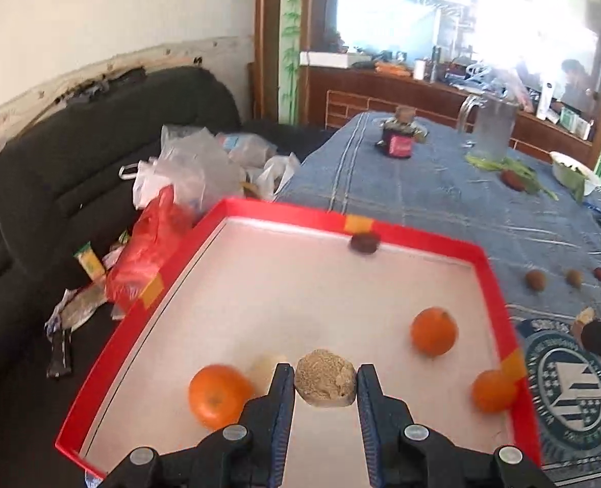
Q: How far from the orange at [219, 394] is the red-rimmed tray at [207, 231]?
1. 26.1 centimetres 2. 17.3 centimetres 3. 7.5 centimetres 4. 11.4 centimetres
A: 2.
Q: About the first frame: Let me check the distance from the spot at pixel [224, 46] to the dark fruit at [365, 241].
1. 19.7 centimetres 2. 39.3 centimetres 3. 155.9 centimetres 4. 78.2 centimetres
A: 3.
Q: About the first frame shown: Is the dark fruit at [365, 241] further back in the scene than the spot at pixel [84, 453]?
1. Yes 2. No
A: 1.
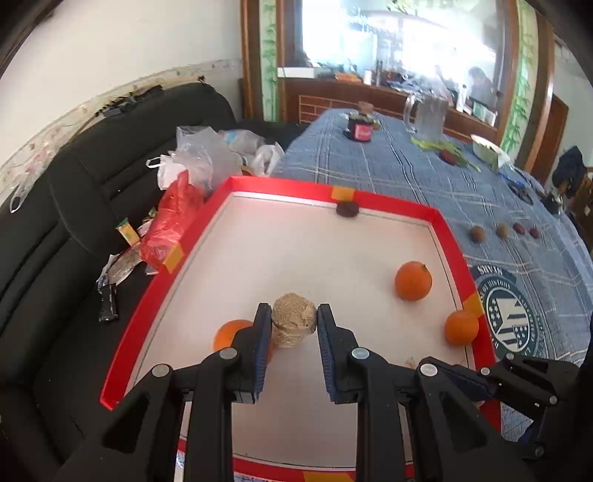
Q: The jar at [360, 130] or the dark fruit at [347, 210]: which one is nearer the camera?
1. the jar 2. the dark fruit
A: 2.
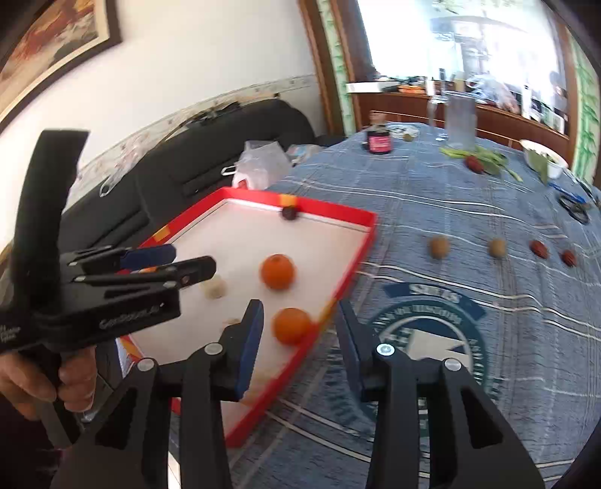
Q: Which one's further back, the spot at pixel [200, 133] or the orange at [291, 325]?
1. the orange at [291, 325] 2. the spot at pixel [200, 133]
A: 2.
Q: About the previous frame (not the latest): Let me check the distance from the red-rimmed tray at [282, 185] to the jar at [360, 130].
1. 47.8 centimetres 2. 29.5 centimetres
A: 2.
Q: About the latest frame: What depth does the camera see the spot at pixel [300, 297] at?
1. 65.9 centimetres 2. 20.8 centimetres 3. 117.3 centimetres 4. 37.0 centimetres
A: 2.
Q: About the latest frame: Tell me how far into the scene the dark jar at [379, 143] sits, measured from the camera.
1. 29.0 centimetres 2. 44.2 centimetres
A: 2.
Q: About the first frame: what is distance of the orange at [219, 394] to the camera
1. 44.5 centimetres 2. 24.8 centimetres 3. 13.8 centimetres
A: 3.
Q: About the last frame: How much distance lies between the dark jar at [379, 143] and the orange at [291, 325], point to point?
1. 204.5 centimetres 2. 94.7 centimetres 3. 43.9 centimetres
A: 3.
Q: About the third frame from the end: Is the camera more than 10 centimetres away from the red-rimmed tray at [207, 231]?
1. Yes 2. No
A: 1.
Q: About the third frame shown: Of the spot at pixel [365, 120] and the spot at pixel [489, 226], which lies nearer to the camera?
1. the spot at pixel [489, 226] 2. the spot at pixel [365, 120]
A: 1.
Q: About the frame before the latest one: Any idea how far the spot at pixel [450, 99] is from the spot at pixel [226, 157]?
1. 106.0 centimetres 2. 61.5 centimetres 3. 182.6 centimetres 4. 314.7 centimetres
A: 1.
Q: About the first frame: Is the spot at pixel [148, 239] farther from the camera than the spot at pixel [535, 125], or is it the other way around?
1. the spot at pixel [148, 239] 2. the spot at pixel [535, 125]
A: 2.
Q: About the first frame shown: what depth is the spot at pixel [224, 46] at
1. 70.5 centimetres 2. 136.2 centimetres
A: 2.
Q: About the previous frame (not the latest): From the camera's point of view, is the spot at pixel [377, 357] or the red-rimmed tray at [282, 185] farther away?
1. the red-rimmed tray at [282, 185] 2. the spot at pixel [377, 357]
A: 1.
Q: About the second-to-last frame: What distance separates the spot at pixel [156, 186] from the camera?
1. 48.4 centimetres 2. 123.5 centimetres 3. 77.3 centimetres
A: 3.
